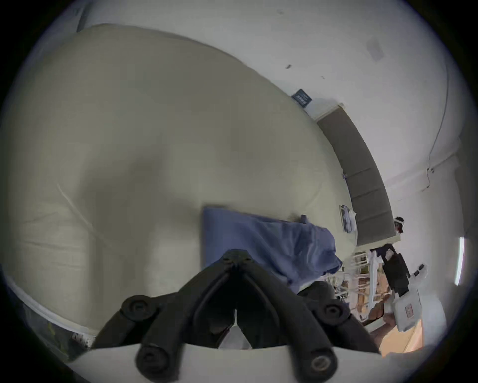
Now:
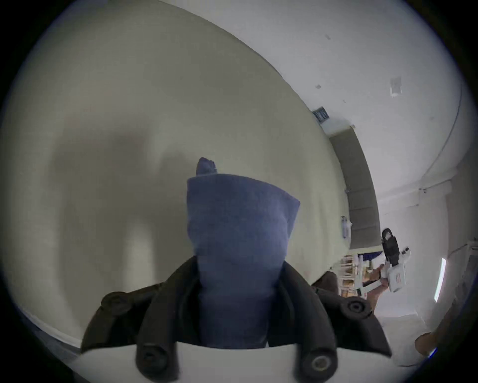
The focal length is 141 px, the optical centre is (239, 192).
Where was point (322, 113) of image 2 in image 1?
[302, 95]
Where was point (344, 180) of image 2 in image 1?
[339, 165]
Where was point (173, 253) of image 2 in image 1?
out of view
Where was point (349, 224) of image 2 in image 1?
[353, 214]
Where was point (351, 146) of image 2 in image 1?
[343, 126]
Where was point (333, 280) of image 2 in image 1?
[329, 292]
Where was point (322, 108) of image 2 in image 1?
[301, 90]
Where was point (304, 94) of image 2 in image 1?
[276, 78]
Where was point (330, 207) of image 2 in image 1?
[314, 189]
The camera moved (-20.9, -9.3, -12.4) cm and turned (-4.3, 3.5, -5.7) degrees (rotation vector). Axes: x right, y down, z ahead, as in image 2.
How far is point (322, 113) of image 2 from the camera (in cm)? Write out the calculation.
In image 1: (302, 95)
Lens distortion: too large to triangulate
Depth ≈ 103.4 cm
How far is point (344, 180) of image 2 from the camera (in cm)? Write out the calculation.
In image 1: (339, 165)
Lens distortion: too large to triangulate
Depth ≈ 101.9 cm
